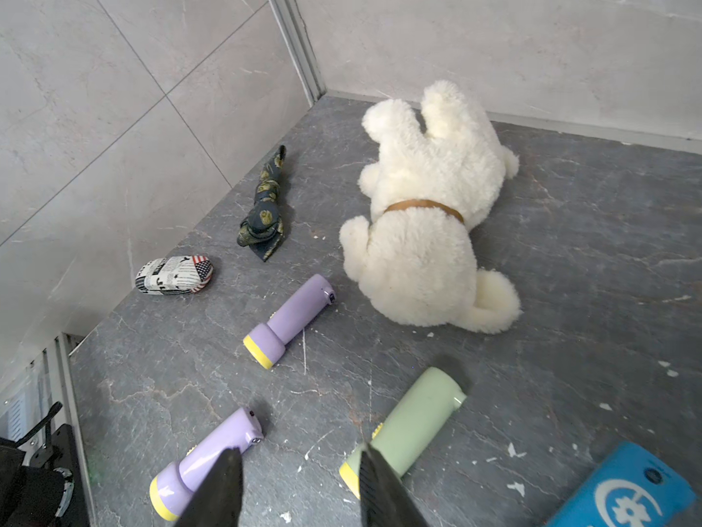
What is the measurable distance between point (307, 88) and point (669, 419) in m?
0.74

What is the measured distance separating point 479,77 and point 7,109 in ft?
2.25

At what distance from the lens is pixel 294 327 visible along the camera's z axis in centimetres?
38.2

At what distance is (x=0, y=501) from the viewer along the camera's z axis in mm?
289

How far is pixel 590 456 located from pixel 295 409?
251 mm

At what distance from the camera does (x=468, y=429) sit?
0.30 m

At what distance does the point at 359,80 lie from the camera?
668mm

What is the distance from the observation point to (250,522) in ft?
0.99

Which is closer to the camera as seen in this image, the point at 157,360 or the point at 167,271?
the point at 157,360

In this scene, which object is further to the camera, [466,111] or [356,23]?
[356,23]

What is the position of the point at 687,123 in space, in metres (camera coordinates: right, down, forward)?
(0.342, -0.133, 0.401)

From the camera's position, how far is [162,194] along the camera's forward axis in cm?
61.2

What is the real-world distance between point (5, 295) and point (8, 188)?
180 mm

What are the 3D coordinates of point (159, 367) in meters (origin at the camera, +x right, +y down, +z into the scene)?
(-0.286, 0.143, 0.446)

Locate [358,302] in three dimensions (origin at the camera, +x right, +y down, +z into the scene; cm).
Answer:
(0.6, 4.5, 40.1)

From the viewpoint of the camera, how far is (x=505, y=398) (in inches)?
11.89

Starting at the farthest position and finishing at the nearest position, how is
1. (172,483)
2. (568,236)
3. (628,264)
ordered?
(568,236)
(628,264)
(172,483)

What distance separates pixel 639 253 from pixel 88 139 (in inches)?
29.07

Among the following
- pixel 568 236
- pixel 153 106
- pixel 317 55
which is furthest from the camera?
pixel 317 55

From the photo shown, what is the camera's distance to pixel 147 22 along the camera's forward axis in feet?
1.65

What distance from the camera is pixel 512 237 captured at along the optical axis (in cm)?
38.6

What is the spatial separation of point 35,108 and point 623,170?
768 mm

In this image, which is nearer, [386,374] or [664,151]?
[386,374]
